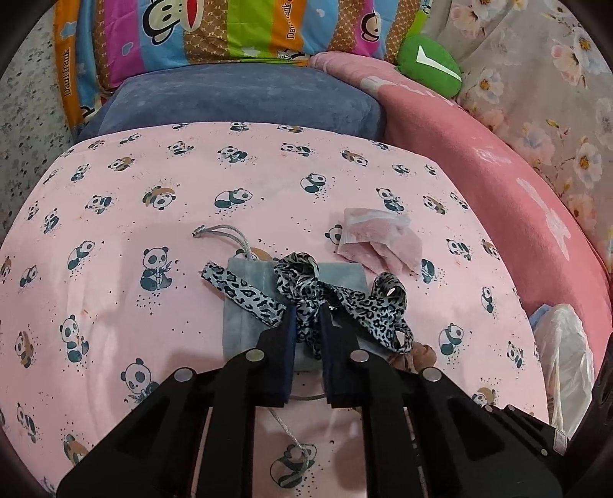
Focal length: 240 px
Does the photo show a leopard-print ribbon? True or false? true
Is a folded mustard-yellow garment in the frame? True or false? false
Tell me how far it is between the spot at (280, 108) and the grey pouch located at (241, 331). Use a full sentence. The grey pouch located at (241, 331) lies at a distance from the spot at (280, 108) of about 463 mm.
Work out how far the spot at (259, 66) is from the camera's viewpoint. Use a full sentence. The depth of the spot at (259, 66) is 594 mm.
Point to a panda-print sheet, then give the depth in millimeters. (115, 215), 158 mm
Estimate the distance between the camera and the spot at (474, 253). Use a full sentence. The distance between the camera and the spot at (474, 253) comes out to 226 mm.
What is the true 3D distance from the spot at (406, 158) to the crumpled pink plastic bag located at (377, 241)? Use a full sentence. Going straight from the spot at (406, 158) to the crumpled pink plastic bag located at (377, 241) covers 238 mm.
